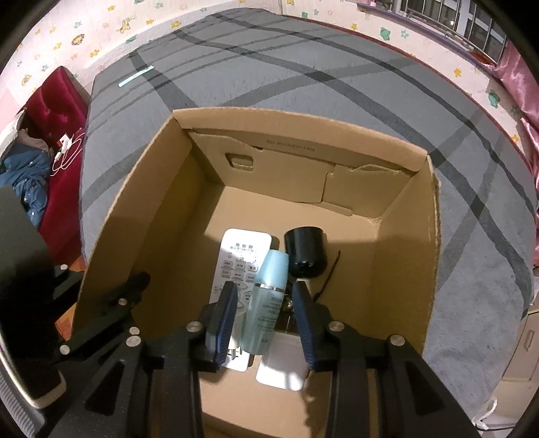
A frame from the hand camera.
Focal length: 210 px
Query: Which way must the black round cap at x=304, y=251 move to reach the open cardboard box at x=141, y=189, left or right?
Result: Left.
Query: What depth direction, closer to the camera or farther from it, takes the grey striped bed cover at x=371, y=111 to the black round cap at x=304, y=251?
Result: Closer.
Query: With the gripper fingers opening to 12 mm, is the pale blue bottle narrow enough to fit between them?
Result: Nope.
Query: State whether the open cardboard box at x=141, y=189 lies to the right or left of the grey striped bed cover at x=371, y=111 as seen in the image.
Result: Left.
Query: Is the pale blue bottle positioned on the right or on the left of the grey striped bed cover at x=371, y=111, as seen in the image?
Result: Left.
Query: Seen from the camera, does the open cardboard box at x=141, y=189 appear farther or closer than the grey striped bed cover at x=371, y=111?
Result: Closer.
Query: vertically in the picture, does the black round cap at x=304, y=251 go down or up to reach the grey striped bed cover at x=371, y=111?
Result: Up.
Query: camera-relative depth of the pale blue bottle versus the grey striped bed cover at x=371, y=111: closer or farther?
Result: Closer.
